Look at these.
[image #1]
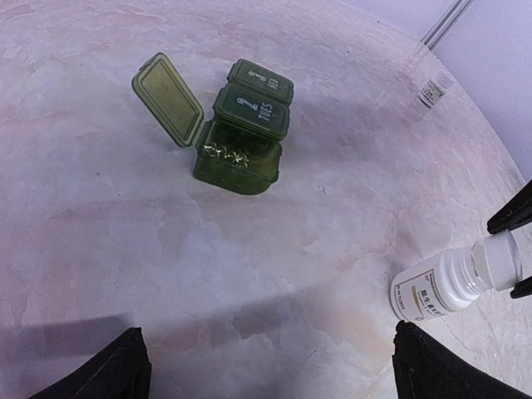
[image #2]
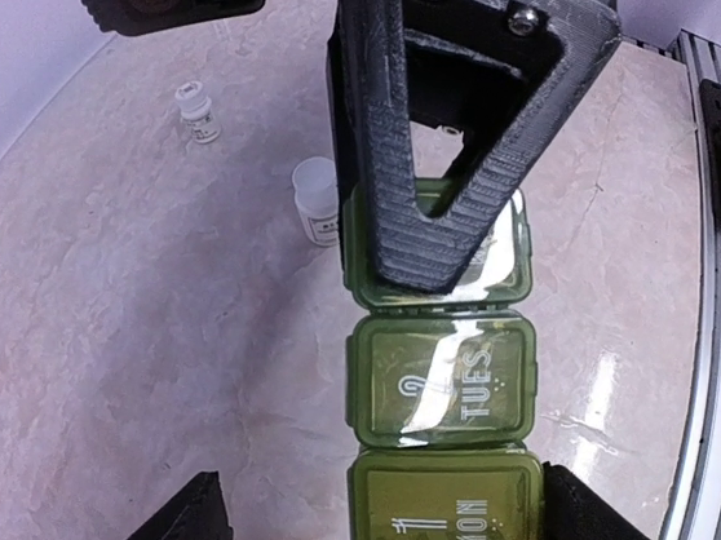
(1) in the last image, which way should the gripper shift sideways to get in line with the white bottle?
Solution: Left
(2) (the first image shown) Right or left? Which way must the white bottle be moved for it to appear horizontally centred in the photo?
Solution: Left
